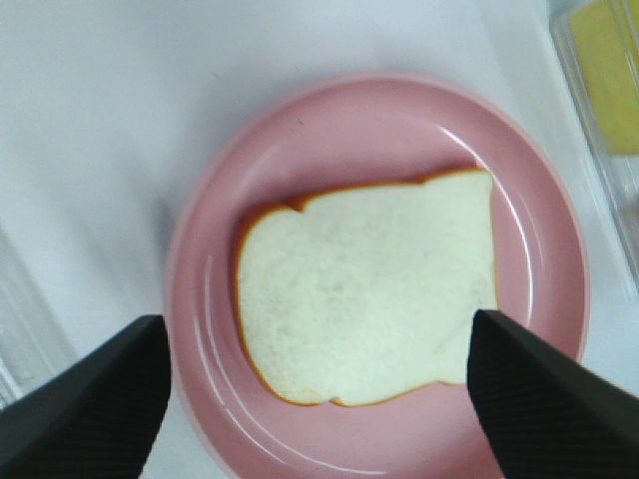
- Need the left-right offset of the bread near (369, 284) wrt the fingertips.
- 26mm to the right
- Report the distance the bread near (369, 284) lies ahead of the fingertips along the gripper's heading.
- 99mm
